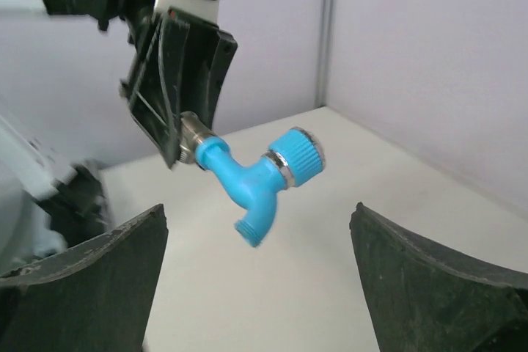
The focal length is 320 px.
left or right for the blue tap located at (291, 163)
right
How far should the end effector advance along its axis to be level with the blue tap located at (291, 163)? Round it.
6cm
